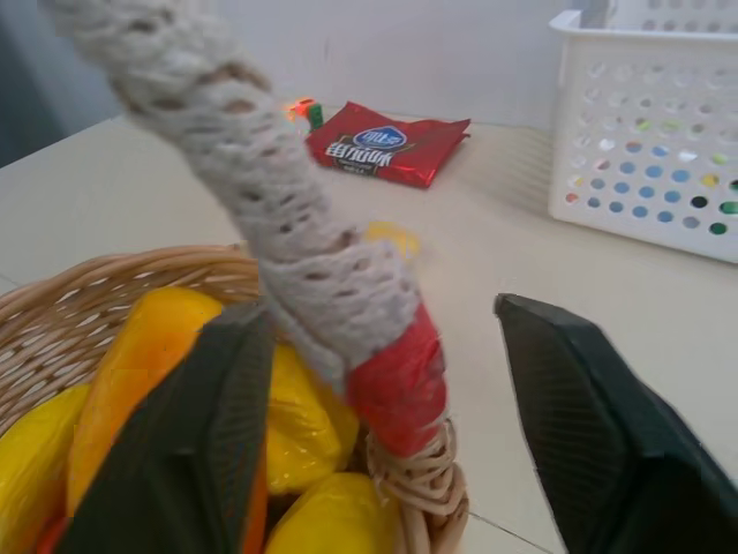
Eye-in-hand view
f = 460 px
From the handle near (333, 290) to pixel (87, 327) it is 7.0 inches.
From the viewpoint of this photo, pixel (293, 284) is 3.0 inches away.
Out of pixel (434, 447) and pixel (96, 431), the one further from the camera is pixel (96, 431).
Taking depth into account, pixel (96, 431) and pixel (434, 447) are 4.7 inches apart.
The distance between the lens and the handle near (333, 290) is 3.0 inches.
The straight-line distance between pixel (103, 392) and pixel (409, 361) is 5.0 inches.
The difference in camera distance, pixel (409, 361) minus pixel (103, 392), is -2.9 inches.
